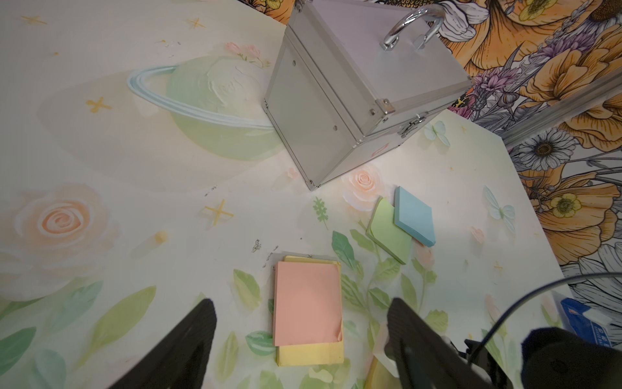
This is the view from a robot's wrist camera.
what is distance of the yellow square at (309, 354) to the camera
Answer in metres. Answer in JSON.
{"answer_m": 0.232}
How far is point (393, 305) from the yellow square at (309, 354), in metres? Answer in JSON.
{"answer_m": 0.185}
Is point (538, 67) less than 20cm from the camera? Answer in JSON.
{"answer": false}
